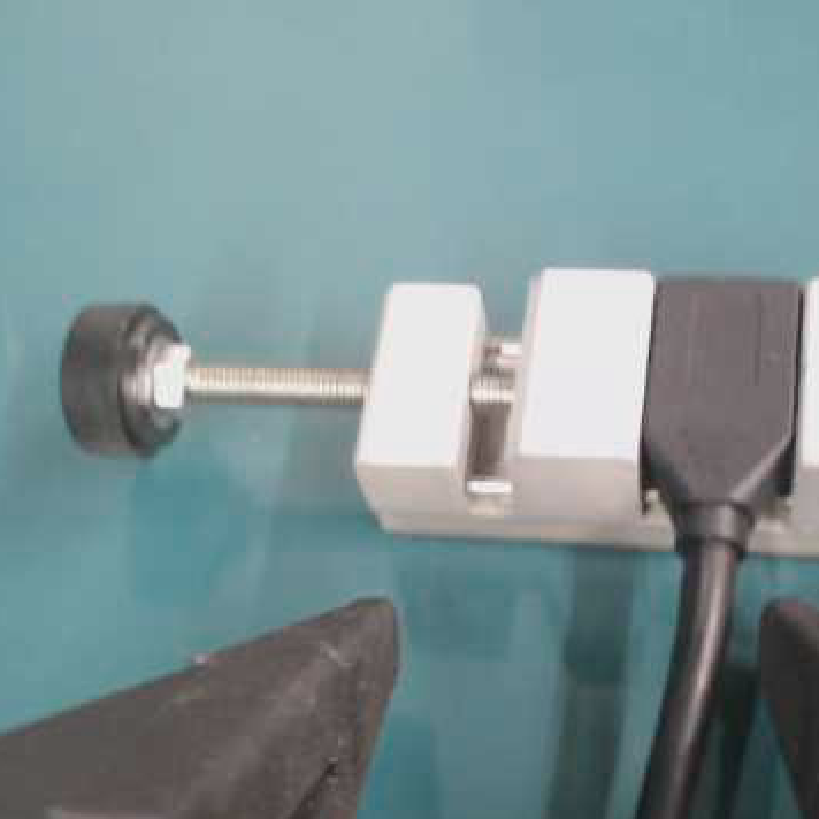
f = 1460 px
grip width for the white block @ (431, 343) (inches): 0.5
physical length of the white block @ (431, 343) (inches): 1.0
